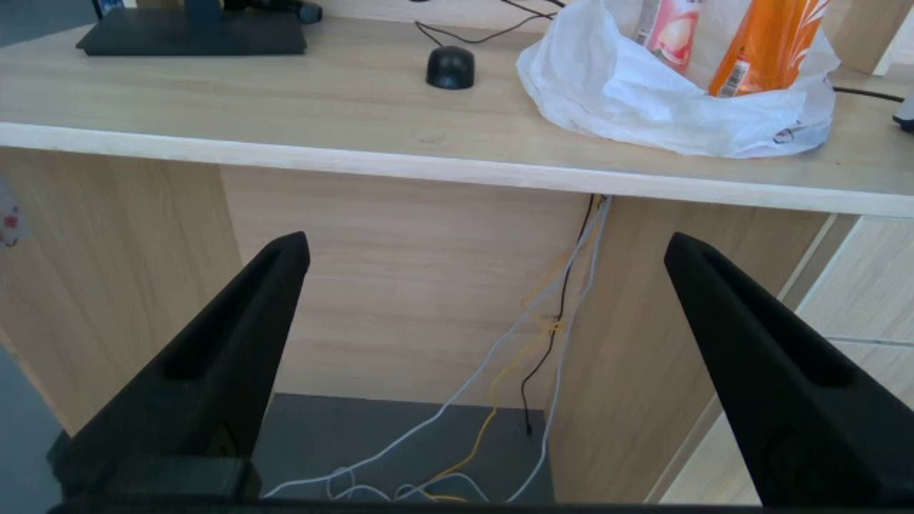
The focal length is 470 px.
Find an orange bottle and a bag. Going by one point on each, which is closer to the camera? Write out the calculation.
Orange bottle: pixel (776, 34), depth ~ 41.7 cm
Bag: pixel (601, 87), depth ~ 34.8 cm
Compare the depths: 34.8 < 41.7
Answer: bag
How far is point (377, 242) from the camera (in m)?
0.990
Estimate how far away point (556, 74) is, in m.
0.414
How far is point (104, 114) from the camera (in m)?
0.367
